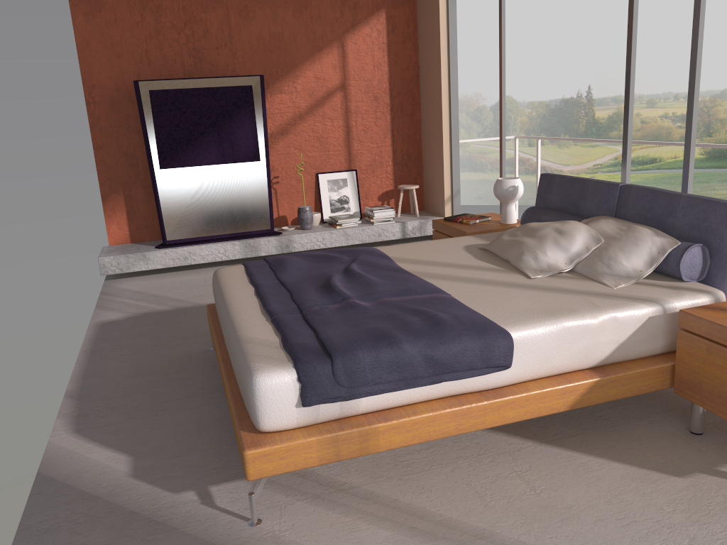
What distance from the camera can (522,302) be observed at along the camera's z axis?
9.51ft

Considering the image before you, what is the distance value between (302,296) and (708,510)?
6.22 feet

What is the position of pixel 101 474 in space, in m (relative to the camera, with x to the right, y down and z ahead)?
(-1.14, 0.88, 2.75)

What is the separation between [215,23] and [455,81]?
249 centimetres

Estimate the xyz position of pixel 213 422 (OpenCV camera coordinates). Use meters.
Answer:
(-0.75, 0.75, 3.15)

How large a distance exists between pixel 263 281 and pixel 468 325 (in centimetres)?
134

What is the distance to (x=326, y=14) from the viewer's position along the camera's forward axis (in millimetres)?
6579

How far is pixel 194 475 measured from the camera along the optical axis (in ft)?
8.85

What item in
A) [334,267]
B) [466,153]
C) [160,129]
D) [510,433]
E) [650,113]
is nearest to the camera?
[510,433]

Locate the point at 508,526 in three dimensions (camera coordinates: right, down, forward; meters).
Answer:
(0.52, 0.91, 2.25)

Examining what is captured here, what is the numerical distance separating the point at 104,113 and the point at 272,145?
5.47ft

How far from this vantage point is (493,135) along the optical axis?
2299cm

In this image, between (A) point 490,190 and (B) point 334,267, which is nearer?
(B) point 334,267

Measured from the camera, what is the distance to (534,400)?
2.61m

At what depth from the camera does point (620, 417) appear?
2959 mm

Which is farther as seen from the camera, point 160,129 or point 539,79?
point 539,79

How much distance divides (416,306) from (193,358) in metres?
1.81

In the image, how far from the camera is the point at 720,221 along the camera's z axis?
3016mm

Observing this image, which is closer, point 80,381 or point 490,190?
point 80,381

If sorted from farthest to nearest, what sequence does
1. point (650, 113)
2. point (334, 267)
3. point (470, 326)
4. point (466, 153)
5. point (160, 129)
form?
point (466, 153)
point (650, 113)
point (160, 129)
point (334, 267)
point (470, 326)

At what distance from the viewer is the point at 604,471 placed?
100 inches

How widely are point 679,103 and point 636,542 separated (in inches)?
851

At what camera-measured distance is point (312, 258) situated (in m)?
3.91
